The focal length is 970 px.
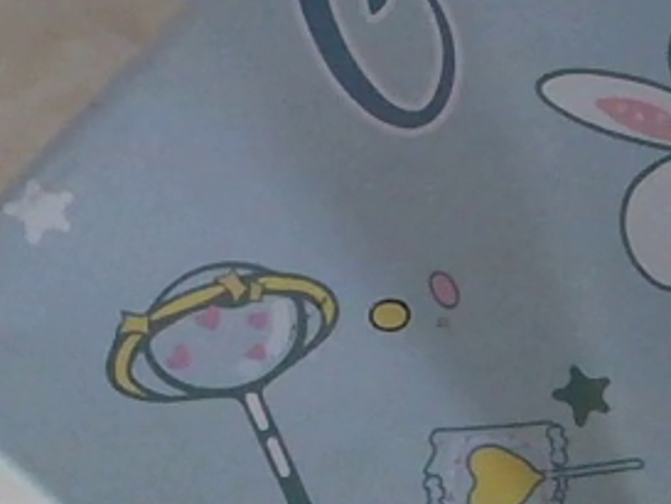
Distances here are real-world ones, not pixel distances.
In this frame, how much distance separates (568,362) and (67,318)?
0.160 feet

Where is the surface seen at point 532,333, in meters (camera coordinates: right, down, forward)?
(0.019, 0.008, 0.098)

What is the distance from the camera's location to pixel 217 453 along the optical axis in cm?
8.7

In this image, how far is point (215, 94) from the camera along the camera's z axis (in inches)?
3.69

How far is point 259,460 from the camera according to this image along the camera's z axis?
8.8 cm

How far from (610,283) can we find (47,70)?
0.109 m

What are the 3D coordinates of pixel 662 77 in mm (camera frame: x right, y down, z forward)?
(34, -19, 106)

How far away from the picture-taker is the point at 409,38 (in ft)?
0.327

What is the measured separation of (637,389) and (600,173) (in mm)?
22

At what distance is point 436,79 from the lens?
0.100 metres

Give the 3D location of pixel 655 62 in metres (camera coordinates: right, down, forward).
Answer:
(0.034, -0.020, 0.107)

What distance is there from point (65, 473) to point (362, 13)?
0.053 meters

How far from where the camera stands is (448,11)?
0.102 metres

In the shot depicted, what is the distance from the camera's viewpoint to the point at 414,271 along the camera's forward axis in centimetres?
9.5

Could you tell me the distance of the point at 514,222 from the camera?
9.9 centimetres

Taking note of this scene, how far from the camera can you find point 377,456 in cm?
9.1

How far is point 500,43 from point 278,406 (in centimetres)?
4.4

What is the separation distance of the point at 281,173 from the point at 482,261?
0.022 m
